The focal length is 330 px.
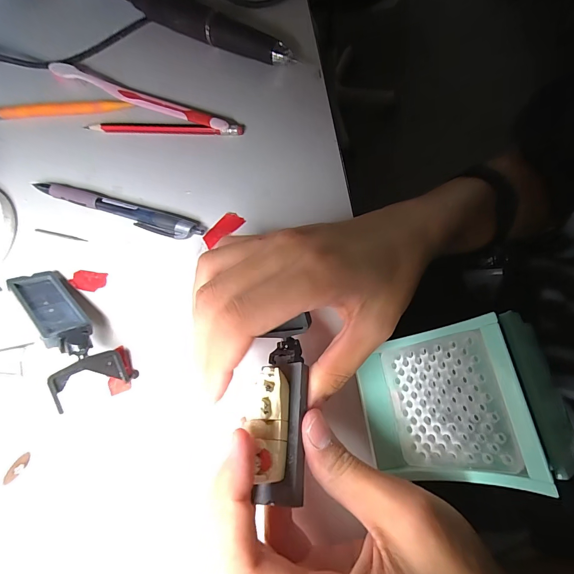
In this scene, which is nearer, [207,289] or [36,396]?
[207,289]

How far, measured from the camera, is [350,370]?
0.564ft

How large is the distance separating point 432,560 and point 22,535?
0.226 m

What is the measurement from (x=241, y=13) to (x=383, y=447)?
0.401m

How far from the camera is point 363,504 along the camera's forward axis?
0.142 m

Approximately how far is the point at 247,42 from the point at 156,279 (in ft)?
0.709

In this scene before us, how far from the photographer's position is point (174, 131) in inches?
10.77

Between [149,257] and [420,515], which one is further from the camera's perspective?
[149,257]

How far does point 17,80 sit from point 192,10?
0.169 metres

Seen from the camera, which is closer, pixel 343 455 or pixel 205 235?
pixel 343 455

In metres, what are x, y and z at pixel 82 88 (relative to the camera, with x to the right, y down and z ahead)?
(-0.177, -0.173, 0.294)

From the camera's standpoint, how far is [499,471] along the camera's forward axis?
5.66 inches

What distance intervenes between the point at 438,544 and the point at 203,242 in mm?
218

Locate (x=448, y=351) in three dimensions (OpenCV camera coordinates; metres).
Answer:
(0.085, 0.034, 0.166)

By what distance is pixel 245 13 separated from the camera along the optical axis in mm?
318

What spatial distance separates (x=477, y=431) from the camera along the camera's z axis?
0.500 feet

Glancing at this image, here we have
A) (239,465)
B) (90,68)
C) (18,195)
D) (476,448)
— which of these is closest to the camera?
(239,465)

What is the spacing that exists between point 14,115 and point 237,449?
344 millimetres

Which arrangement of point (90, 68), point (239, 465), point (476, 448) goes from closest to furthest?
1. point (239, 465)
2. point (476, 448)
3. point (90, 68)

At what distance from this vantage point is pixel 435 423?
17.0 cm

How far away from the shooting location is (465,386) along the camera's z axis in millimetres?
158

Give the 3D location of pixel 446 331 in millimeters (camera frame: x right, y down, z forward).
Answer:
(85, 23, 168)

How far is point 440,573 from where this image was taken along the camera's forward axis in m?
0.124
